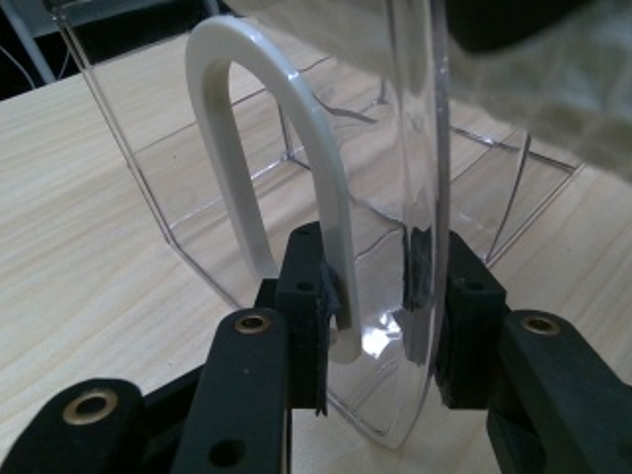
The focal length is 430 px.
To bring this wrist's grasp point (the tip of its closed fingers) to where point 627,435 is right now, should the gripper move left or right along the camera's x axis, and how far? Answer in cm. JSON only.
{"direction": "right", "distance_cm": 2.1}

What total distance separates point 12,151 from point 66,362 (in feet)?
0.59

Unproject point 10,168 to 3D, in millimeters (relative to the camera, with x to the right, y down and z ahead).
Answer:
(-179, -40, 258)

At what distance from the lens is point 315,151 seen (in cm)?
7.6

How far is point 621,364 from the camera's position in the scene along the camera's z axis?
135mm

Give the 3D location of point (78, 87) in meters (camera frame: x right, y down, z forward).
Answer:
(-0.180, -0.113, 0.332)

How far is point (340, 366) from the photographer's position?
14.5cm

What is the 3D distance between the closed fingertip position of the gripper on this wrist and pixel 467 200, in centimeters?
10.4

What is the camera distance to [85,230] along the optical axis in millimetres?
212

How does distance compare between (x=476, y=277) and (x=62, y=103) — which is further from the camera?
(x=62, y=103)

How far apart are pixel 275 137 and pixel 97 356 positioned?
0.15 meters

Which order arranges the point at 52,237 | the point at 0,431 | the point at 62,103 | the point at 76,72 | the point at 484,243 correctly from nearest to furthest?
the point at 0,431, the point at 484,243, the point at 52,237, the point at 62,103, the point at 76,72

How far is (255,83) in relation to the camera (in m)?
0.30

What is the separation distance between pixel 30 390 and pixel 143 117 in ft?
0.62

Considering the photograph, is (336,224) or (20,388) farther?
(20,388)

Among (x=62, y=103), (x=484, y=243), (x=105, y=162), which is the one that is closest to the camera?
(x=484, y=243)

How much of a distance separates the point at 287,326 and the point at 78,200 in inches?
7.94

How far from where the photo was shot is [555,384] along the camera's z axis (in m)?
0.06

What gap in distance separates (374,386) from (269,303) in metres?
0.07

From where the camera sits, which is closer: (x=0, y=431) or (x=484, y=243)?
(x=0, y=431)

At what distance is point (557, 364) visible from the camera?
2.31 inches

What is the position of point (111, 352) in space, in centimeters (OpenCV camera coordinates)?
(-7.5, 4.3, 16.1)

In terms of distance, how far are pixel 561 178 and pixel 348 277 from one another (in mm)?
164

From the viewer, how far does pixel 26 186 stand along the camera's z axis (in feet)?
0.80

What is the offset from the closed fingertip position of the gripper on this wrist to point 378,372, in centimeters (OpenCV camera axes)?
(0.6, 3.7, 2.8)

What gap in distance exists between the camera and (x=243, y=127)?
0.27 m

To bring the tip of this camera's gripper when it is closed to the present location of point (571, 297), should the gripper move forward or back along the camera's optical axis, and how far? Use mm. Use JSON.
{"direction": "forward", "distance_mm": 41}
